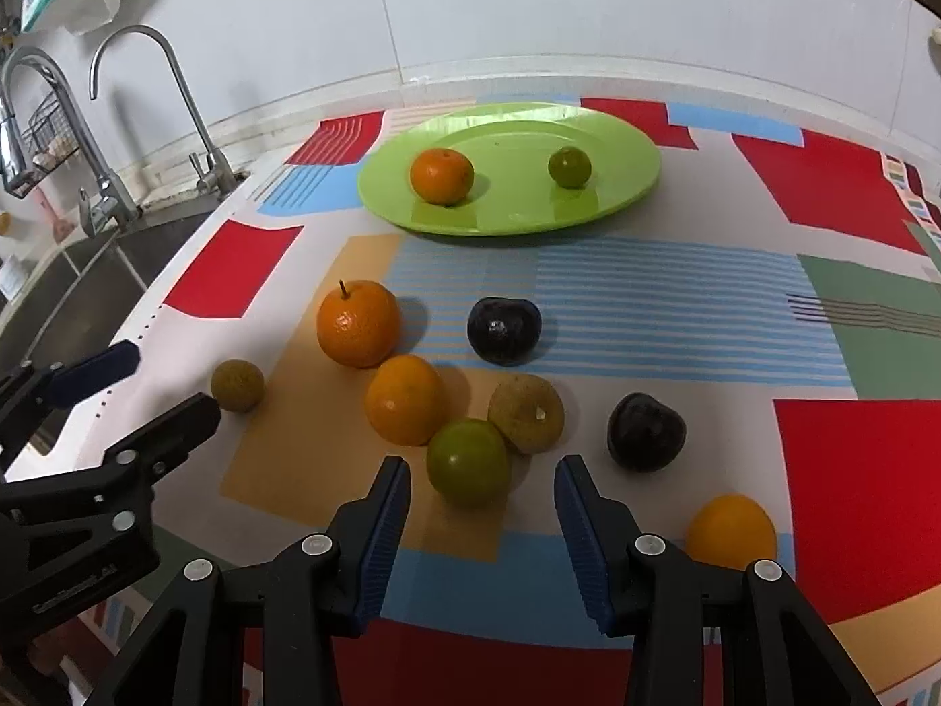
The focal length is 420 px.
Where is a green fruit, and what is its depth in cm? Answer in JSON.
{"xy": [468, 462], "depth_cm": 12.9}
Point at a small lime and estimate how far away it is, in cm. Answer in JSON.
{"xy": [571, 166], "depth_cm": 24.0}
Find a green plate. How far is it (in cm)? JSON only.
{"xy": [617, 187], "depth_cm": 23.5}
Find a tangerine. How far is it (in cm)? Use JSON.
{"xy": [442, 177], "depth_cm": 23.6}
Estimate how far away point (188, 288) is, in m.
0.243
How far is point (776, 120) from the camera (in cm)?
29.7
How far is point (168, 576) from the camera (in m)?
0.128
